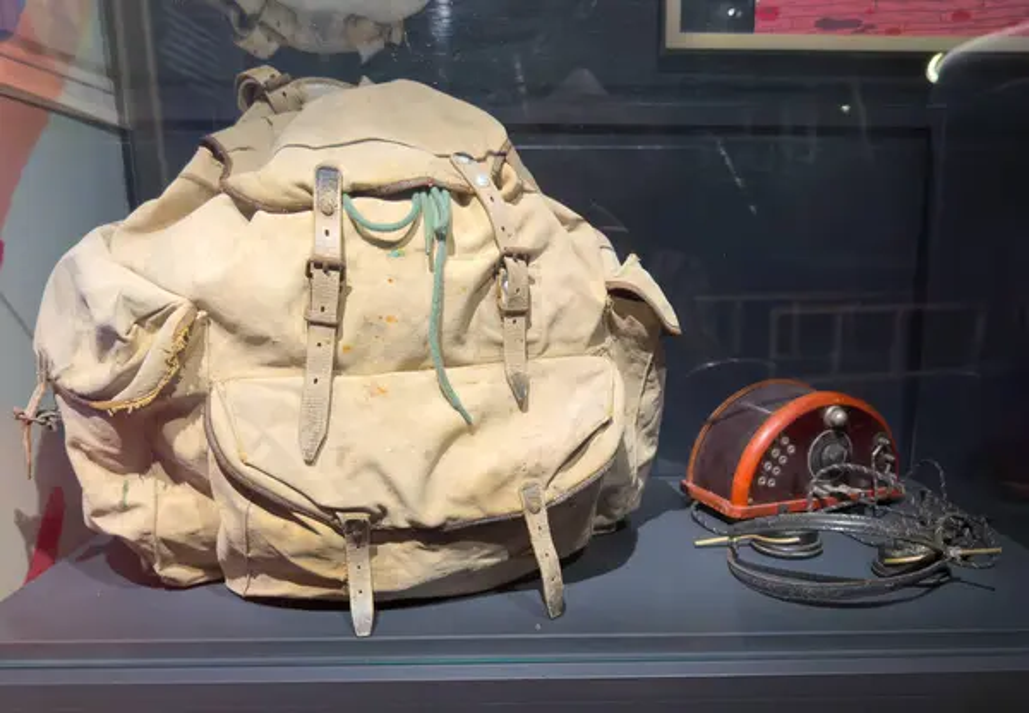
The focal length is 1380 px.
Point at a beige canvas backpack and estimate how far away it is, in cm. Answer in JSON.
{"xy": [355, 357], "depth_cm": 116.1}
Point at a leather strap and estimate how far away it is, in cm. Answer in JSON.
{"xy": [321, 311], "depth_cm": 114.0}
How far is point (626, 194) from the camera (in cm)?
152.2
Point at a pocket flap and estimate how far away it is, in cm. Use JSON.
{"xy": [424, 443], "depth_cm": 114.6}
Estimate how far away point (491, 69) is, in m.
1.48
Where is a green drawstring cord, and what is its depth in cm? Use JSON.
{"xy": [433, 237], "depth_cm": 117.7}
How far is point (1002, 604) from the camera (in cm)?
119.8
